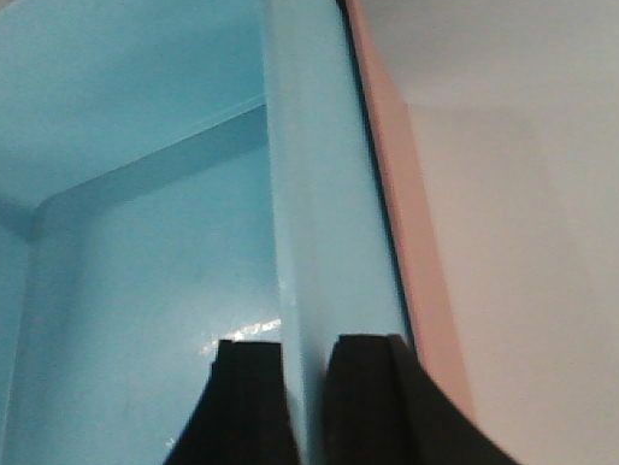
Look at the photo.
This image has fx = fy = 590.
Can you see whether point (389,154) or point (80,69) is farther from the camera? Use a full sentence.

From the camera's viewpoint, the farther of point (389,154) and point (80,69) is point (80,69).

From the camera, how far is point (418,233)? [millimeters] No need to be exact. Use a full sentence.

Relative to the camera, point (418,233) sits at a depth of 223 mm.

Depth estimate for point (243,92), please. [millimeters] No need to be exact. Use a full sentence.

From the viewpoint of this photo, point (243,92) is 300 mm away.

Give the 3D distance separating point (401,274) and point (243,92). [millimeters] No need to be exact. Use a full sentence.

The Euclidean distance from point (401,274) to point (243,92) measures 153 mm.

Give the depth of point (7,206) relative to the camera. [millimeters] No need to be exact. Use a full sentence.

Relative to the camera, point (7,206) sits at a depth of 345 mm.

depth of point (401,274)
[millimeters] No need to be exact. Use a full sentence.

Point (401,274) is at a depth of 189 mm.

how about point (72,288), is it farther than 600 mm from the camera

Nope

